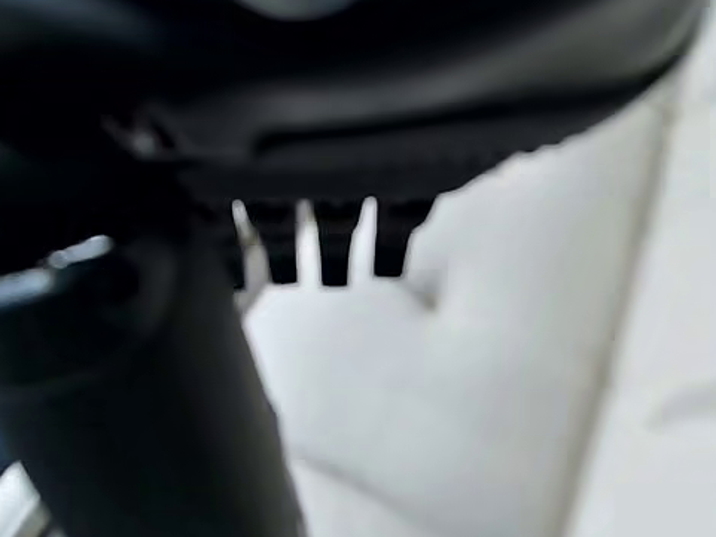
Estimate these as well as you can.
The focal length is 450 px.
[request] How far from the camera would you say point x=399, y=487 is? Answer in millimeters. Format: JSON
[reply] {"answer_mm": 347}
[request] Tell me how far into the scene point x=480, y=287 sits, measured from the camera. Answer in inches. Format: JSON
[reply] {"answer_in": 17.2}
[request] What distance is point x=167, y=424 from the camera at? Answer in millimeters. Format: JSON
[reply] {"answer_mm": 72}
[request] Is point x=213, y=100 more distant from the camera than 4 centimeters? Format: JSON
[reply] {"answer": true}
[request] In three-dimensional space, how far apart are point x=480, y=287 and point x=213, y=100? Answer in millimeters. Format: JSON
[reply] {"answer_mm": 407}
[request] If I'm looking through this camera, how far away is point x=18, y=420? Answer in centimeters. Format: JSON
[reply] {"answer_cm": 6.3}
